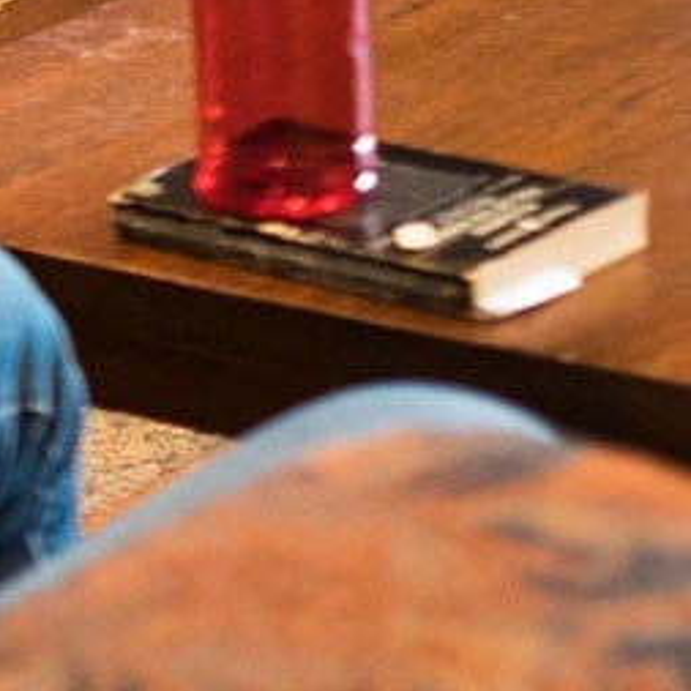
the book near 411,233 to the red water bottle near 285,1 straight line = 13 cm
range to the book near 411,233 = 224 cm
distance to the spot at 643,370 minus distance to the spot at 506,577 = 67 cm
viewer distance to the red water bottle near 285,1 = 230 cm
